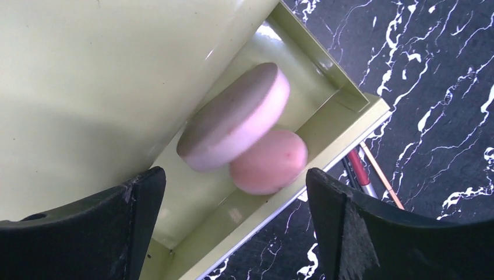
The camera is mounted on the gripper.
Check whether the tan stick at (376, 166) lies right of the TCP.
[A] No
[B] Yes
[B] Yes
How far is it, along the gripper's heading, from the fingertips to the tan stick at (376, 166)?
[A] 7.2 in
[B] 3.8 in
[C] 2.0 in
[B] 3.8 in
